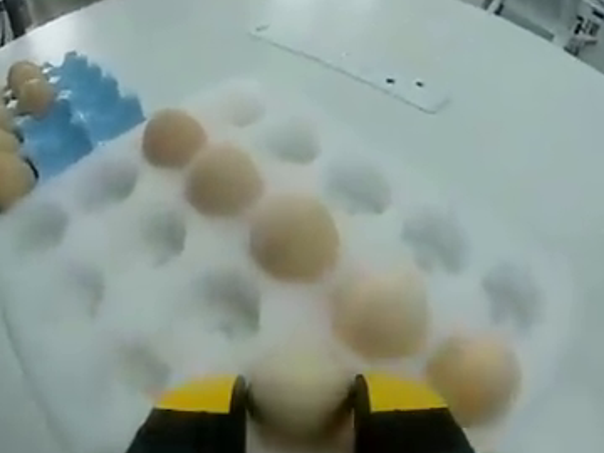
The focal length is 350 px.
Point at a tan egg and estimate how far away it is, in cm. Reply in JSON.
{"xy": [292, 229], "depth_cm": 15.9}
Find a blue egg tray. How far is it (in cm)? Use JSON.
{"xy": [88, 114], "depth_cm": 23.3}
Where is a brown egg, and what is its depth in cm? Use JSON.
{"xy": [173, 133], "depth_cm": 20.0}
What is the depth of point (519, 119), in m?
0.329
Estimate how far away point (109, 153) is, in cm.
20.7
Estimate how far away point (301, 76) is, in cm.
34.5
